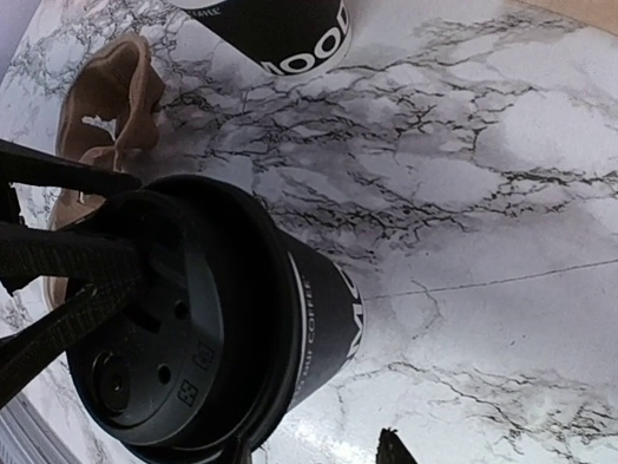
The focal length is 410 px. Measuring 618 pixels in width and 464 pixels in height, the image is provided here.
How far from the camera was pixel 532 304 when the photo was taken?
168 millimetres

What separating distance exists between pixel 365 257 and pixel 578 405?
0.429 ft

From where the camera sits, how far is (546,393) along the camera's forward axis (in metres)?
0.156

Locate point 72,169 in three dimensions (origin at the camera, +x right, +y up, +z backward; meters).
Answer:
(-0.090, 0.024, -0.136)

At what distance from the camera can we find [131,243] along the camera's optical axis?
0.336 feet

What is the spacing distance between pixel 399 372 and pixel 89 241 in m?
0.152

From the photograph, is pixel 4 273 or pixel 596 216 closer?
pixel 4 273

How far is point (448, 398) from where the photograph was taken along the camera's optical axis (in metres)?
0.175

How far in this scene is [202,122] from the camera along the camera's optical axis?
0.270m

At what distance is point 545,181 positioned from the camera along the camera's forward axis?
0.572 ft

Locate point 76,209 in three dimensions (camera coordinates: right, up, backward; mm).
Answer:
(-168, 17, -261)

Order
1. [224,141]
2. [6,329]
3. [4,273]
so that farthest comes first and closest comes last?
1. [6,329]
2. [224,141]
3. [4,273]

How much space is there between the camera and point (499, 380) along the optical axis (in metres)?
0.167

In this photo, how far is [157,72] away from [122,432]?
0.945ft

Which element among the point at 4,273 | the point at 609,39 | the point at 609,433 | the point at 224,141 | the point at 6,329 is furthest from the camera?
the point at 6,329

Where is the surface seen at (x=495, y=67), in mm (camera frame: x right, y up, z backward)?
(101, 90, -193)

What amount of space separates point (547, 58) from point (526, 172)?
7.0 centimetres

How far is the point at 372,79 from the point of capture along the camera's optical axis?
222 millimetres

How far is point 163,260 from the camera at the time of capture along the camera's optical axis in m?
0.101

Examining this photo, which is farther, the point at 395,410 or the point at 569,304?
the point at 395,410

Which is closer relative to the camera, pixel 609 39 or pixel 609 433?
pixel 609 433

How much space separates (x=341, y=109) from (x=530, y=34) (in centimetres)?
11.9

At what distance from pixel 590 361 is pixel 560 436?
0.038 meters
